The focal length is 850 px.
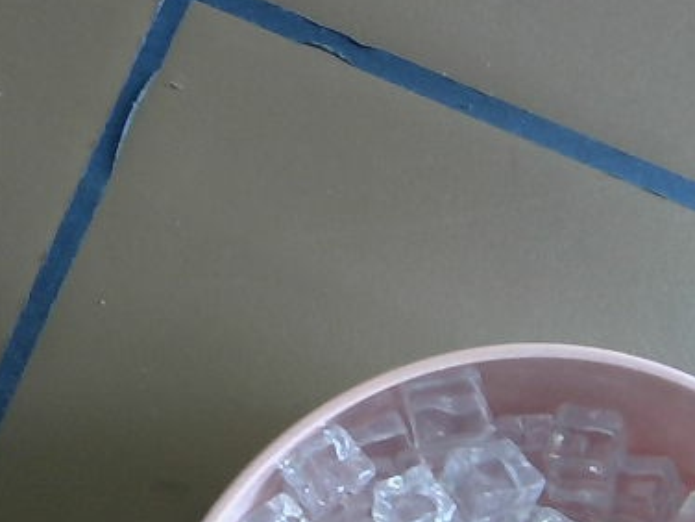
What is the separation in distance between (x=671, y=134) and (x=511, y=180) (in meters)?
0.063

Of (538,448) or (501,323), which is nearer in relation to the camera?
(538,448)

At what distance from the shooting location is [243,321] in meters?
0.311

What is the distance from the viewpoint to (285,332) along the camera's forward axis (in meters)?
0.312

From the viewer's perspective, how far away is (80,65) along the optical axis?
0.311 meters

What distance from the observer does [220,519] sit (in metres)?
0.213

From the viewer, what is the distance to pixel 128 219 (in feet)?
1.017

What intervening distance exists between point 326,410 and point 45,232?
0.148m

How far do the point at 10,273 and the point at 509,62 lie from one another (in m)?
0.199

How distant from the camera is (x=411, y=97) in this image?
31.9 cm

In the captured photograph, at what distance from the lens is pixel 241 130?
31.4 cm

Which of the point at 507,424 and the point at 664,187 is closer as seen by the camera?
the point at 507,424

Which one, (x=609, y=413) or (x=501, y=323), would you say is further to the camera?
(x=501, y=323)

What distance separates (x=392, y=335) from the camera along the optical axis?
0.315m

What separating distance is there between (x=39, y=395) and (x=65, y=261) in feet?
0.161

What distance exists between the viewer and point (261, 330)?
312 mm

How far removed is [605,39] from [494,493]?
0.570 ft

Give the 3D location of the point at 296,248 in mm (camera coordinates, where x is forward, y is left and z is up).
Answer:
(314, 19, 4)

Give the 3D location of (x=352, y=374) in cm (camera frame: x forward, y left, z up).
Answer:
(31.3, -0.2, -4.2)

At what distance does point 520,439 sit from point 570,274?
7.5cm

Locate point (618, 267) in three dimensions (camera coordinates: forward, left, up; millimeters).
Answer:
(321, -100, -2)
